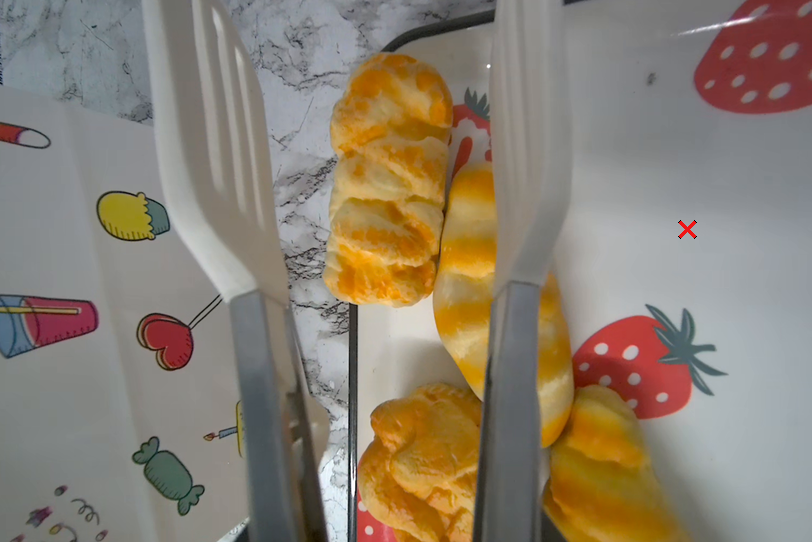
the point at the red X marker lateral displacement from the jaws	12.8cm right
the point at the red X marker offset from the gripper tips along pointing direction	9.1cm
